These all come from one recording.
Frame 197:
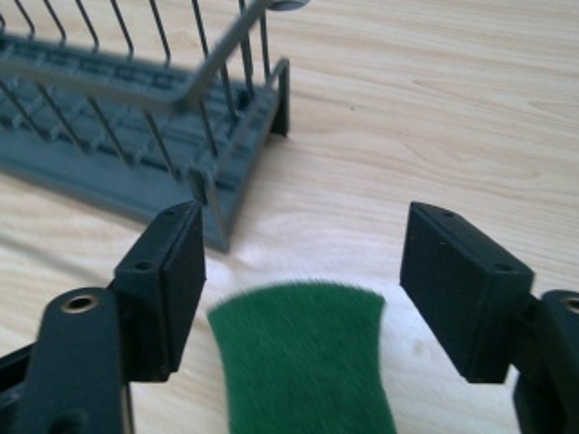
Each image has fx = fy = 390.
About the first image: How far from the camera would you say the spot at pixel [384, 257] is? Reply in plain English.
Looks like 20.7cm.
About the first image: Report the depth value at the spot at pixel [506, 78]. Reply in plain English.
28.0cm.
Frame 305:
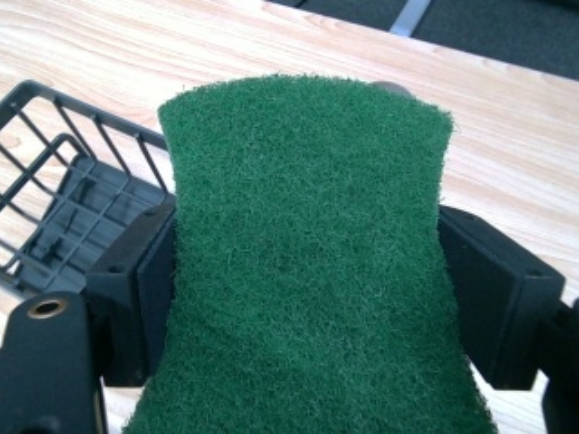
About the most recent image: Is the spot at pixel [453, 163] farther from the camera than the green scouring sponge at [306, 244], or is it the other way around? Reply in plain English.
I'd go with the spot at pixel [453, 163].
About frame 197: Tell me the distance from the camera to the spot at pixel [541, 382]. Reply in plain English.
Roughly 6.8cm from the viewpoint.
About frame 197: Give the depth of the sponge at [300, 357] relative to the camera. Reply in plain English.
15.4cm or so.
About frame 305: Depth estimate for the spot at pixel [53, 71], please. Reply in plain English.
Close to 34.3cm.
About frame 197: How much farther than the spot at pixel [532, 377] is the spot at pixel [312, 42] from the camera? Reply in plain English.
Depth difference is 24.1cm.
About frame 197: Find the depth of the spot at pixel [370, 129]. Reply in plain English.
The camera is 25.7cm from the spot at pixel [370, 129].
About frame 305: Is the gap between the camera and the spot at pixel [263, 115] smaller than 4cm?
no
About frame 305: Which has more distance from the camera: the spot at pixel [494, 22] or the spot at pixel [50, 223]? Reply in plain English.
The spot at pixel [494, 22] is the more distant one.
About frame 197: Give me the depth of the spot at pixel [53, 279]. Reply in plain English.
It's about 20.6cm away.
